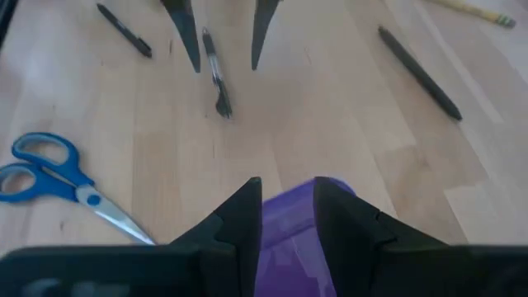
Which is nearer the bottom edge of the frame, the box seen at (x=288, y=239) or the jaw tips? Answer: The box seen at (x=288, y=239).
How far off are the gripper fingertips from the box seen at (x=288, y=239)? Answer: About 13.4 centimetres.
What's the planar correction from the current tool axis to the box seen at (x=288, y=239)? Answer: 0.9 centimetres right, 9.7 centimetres down.
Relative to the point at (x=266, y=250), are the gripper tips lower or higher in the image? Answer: Higher.
